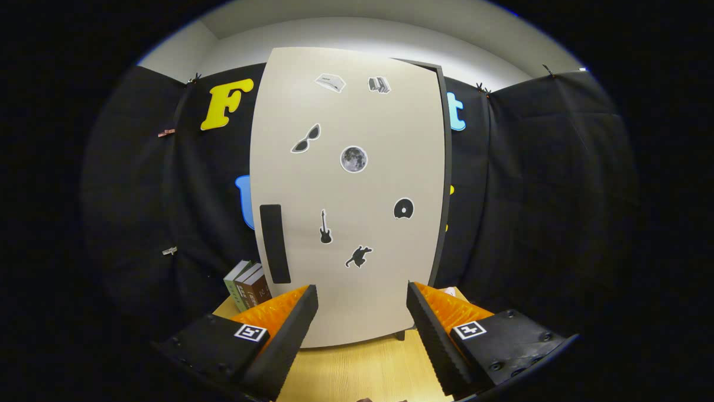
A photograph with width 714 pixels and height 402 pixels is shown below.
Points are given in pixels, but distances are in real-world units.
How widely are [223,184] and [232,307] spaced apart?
51.7 centimetres

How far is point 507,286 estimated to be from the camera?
65.9cm

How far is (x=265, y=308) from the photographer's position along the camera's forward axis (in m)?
0.092

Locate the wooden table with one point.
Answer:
(357,375)

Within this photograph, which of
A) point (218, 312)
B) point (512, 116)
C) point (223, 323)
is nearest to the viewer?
point (223, 323)

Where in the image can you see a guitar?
(324, 230)

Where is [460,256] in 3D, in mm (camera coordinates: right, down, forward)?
(528, 322, 852)

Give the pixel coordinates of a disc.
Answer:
[403,208]

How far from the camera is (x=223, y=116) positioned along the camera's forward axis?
0.573 m

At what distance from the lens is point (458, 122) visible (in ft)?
2.300

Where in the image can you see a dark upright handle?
(274, 243)

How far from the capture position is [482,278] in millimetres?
820

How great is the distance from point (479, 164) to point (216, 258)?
1.287 metres

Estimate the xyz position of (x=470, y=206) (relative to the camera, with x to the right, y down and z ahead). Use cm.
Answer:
(53.2, 2.8, 79.8)

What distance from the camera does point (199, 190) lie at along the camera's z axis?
60.6 cm

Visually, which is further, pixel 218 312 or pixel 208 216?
pixel 208 216

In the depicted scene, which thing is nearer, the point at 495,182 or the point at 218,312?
the point at 218,312

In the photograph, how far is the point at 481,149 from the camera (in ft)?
2.432

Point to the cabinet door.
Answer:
[357, 120]

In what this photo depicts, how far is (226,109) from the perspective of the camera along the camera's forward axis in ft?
1.871

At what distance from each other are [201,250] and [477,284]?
142.4 cm

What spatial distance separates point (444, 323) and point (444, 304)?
0.067ft

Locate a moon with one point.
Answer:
(353,159)
